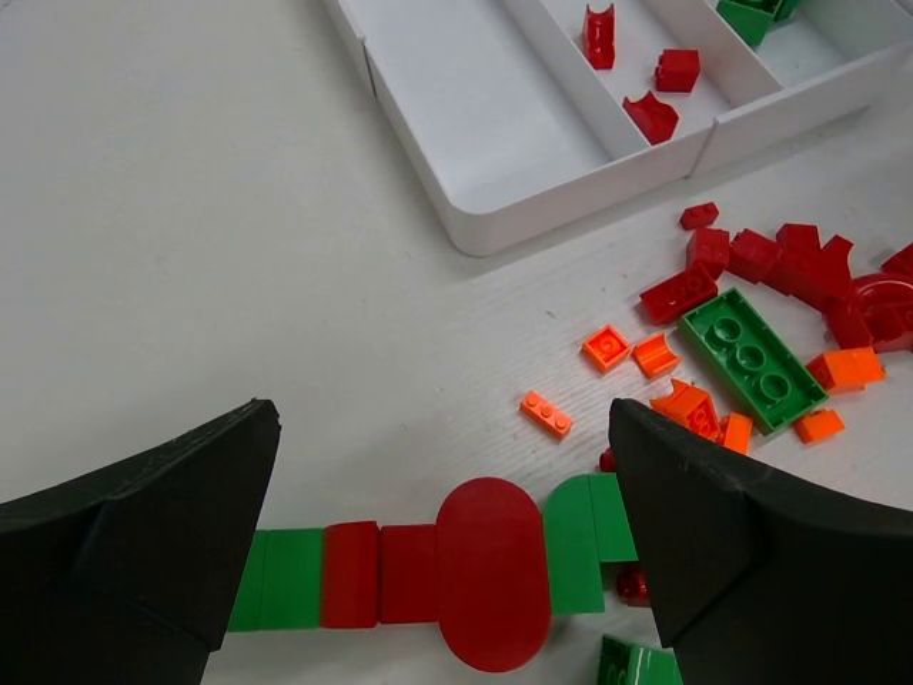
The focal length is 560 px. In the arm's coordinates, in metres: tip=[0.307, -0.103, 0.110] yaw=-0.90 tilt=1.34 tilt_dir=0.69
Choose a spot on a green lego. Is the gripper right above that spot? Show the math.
Green lego: at (609, 517)
Going straight down, the gripper lands at: (460, 492)
Error right in the picture ≈ 0.056 m
Error up in the picture ≈ -0.016 m
Picture right, in the arm's axes = (cos(yaw), sin(yaw)) = (cos(-0.90), sin(-0.90)) = (0.622, -0.783)
Picture up, in the arm's axes = (-sin(yaw), cos(yaw)) = (0.783, 0.622)
Move = error right × picture right + error up × picture up = 0.056 × (0.622, -0.783) + (-0.016) × (0.783, 0.622) = (0.022, -0.054) m
Target = tip + move = (0.307, -0.103) + (0.022, -0.054) = (0.329, -0.157) m
Length of the move = √(0.022² + (-0.054)²) = 0.058 m
Lined up (within 0.02 m)? 0.058 ≥ 0.02, so no
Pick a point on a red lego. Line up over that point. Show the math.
Red lego: at (676, 72)
Going straight down, the gripper lands at: (460, 492)
Error right in the picture ≈ 0.123 m
Error up in the picture ≈ 0.226 m
Picture right, in the arm's axes = (cos(yaw), sin(yaw)) = (cos(-0.90), sin(-0.90)) = (0.622, -0.783)
Picture up, in the arm's axes = (-sin(yaw), cos(yaw)) = (0.783, 0.622)
Move = error right × picture right + error up × picture up = 0.123 × (0.622, -0.783) + 0.226 × (0.783, 0.622) = (0.253, 0.044) m
Target = tip + move = (0.307, -0.103) + (0.253, 0.044) = (0.560, -0.059) m
Length of the move = √(0.253² + 0.044²) = 0.257 m
Already lined up (within 0.02 m)? 0.257 ≥ 0.02, so no
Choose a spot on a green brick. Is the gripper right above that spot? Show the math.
Green brick: at (778, 391)
Going straight down, the gripper lands at: (460, 492)
Error right in the picture ≈ 0.143 m
Error up in the picture ≈ 0.041 m
Picture right, in the arm's axes = (cos(yaw), sin(yaw)) = (cos(-0.90), sin(-0.90)) = (0.622, -0.783)
Picture up, in the arm's axes = (-sin(yaw), cos(yaw)) = (0.783, 0.622)
Move = error right × picture right + error up × picture up = 0.143 × (0.622, -0.783) + 0.041 × (0.783, 0.622) = (0.121, -0.086) m
Target = tip + move = (0.307, -0.103) + (0.121, -0.086) = (0.428, -0.189) m
Length of the move = √(0.121² + (-0.086)²) = 0.148 m
Lined up (within 0.02 m)? 0.148 ≥ 0.02, so no
